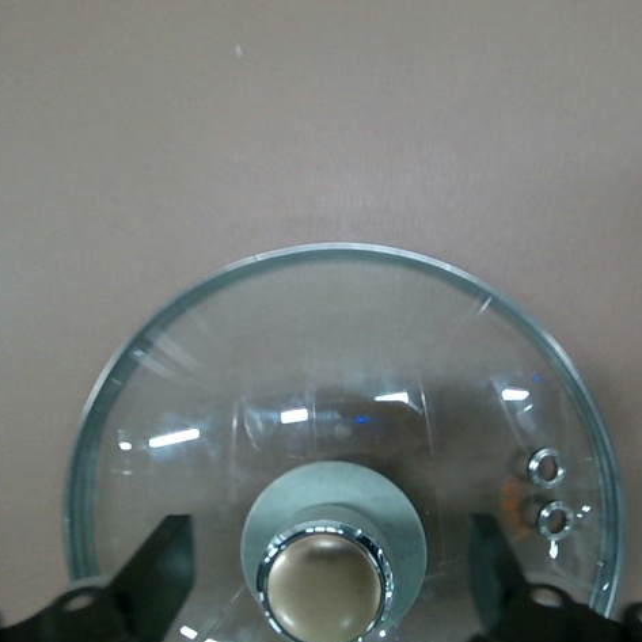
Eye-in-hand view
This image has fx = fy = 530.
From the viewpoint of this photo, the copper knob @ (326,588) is 0.168 m away.
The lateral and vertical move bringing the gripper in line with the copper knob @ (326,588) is 0.002 m to the left and 0.020 m down.
